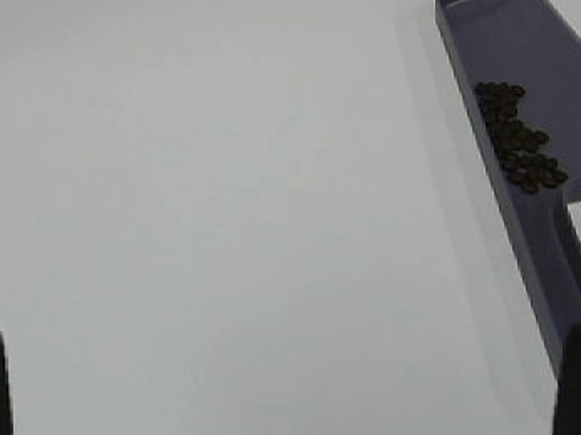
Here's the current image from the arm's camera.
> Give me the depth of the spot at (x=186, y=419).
Estimated at 0.40 meters.
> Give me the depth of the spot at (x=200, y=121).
Estimated at 0.53 meters.
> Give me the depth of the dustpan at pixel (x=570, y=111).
Estimated at 0.51 meters.
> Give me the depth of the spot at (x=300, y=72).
Estimated at 0.55 meters.
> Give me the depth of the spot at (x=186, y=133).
Estimated at 0.52 meters.
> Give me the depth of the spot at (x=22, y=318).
Estimated at 0.44 meters.
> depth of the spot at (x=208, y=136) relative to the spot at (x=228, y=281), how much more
0.07 meters more distance.
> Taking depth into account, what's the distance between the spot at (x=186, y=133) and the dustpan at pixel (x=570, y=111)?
Close to 0.24 meters.
